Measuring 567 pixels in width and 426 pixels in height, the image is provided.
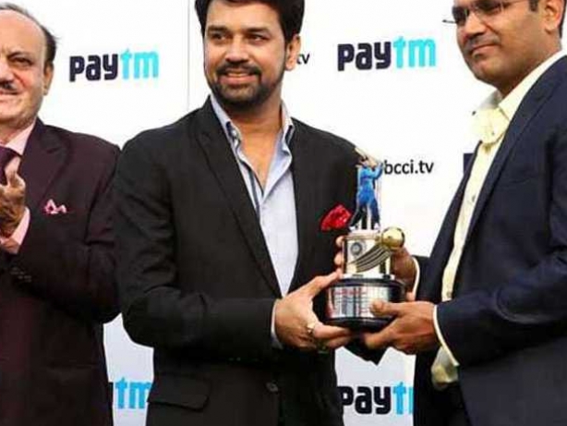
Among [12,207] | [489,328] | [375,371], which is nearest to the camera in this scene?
[489,328]

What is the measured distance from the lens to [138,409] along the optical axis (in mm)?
4729

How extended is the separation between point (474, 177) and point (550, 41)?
352 mm

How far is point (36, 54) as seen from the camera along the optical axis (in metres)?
3.55

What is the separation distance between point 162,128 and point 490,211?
33.7 inches

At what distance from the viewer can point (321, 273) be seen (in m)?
3.09

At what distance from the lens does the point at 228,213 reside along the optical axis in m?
3.03

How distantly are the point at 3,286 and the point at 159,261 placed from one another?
0.57 meters

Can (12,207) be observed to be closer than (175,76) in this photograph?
Yes

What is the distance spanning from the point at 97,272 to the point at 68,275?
0.27 feet

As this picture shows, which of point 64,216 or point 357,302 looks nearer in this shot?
point 357,302

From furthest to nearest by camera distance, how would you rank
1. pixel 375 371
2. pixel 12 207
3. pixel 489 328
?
1. pixel 375 371
2. pixel 12 207
3. pixel 489 328

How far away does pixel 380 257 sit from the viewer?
116 inches

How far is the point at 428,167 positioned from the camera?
4450 mm

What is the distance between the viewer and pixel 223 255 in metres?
3.01

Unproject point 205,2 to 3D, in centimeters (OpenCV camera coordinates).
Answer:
(-19, -52, 324)

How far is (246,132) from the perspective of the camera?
10.5 ft

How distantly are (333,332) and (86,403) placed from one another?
0.86 meters

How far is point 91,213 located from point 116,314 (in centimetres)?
28

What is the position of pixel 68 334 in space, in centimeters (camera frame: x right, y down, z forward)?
(-56, 32, 340)

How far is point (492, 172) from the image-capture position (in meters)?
2.83

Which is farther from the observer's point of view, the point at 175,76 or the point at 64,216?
the point at 175,76

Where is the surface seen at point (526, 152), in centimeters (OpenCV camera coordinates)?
(52, -13, 279)
